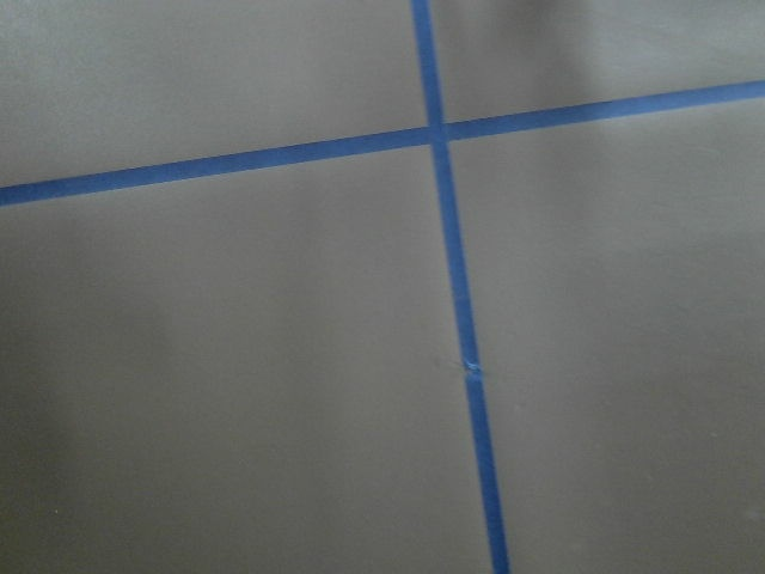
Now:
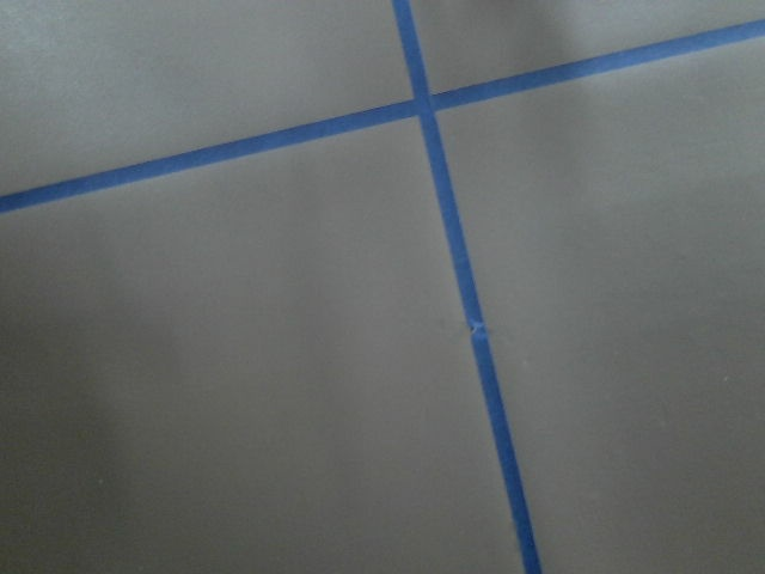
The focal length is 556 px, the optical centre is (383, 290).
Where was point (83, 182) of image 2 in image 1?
[65, 183]
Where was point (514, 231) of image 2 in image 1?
[518, 271]
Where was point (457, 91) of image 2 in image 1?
[471, 122]
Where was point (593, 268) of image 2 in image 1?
[594, 315]
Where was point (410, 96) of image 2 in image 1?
[424, 123]
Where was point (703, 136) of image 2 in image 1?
[713, 191]
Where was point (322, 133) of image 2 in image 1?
[327, 153]
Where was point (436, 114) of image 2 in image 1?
[449, 143]
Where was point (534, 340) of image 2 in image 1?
[530, 384]
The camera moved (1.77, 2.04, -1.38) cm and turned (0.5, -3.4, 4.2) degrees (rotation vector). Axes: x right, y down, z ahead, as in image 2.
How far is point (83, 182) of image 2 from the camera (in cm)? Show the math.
Match in image 1: (65, 183)
Lens distortion: small
With the camera's turn undone = (65, 183) rotated by (-0.5, 3.4, -4.2) degrees = (101, 213)
Shift in y = 213 − 182 = 31 px
Pixels from centre = 213 − 290 = -77 px
Depth = (focal length × move down − pixels from centre × move ahead) / shift = (556 × 2.04 − (-77) × (-1.38)) / 31 = (1134.24 − 106.26) / 31 = 1027.98 / 31 = 33.2 cm
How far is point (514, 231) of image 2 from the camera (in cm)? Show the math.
Match in image 1: (518, 271)
Lens distortion: small
With the camera's turn undone = (518, 271) rotated by (-0.5, 3.4, -4.2) degrees = (552, 264)
Shift in x = 552 − 514 = 38 px
Pixels from centre = 552 − 383 = 169 px
Depth = (focal length × move right − pixels from centre × move ahead) / shift = (556 × 1.77 − 169 × (-1.38)) / 38 = (984.12 − (-233.22)) / 38 = 1217.34 / 38 = 32.0 cm
